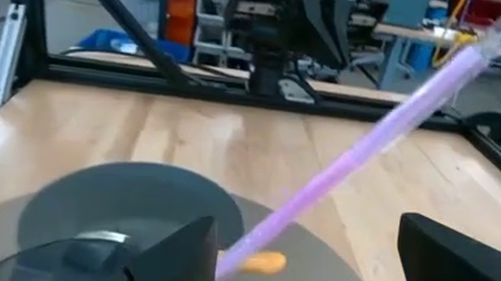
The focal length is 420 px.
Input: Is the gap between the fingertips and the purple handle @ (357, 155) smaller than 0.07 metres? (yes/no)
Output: Yes
